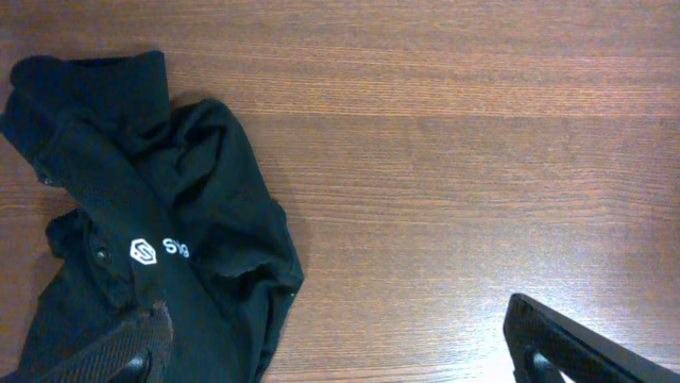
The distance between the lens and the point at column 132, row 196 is 26 centimeters.
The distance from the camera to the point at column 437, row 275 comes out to 33 centimeters.
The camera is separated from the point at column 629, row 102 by 34 centimeters.
